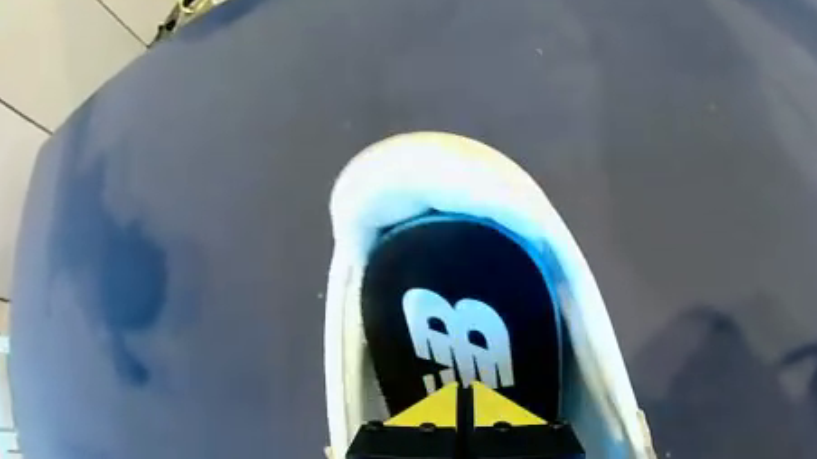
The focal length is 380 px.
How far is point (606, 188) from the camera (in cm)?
19.6
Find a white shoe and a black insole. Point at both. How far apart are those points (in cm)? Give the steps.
White shoe: pixel (411, 176), depth: about 8.9 cm
Black insole: pixel (460, 306), depth: about 10.3 cm
Offset across the image: about 3.5 cm
Depth offset = 10.3 - 8.9 = 1.4 cm
Distance = sqrt(offset across the image^2 + depth offset^2) = sqrt(3.5^2 + 1.4^2) = 3.8 cm
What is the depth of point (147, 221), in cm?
24.5
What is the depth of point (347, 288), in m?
0.106
